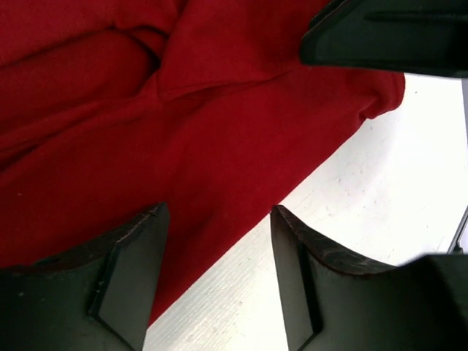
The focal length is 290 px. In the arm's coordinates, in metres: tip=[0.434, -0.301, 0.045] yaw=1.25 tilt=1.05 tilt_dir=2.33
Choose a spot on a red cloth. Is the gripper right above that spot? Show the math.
Red cloth: at (213, 133)
Going straight down, the gripper lands at: (199, 207)
Offset right in the image: about 0.007 m
Offset up in the image: about 0.041 m
Image right, in the arm's axes = (cos(yaw), sin(yaw)) = (cos(1.25), sin(1.25)) = (0.315, 0.949)
Image up, in the arm's axes = (-sin(yaw), cos(yaw)) = (-0.949, 0.315)
Move = offset right * image right + offset up * image up = 0.007 * (0.315, 0.949) + 0.041 * (-0.949, 0.315) = (-0.037, 0.020) m
Goal = tip + move = (0.434, -0.301) + (-0.037, 0.020) = (0.397, -0.281) m
Distance to move = sqrt((-0.037)^2 + 0.020^2) = 0.042 m
Lined up (within 0.02 m)? 0.042 >= 0.02, so no
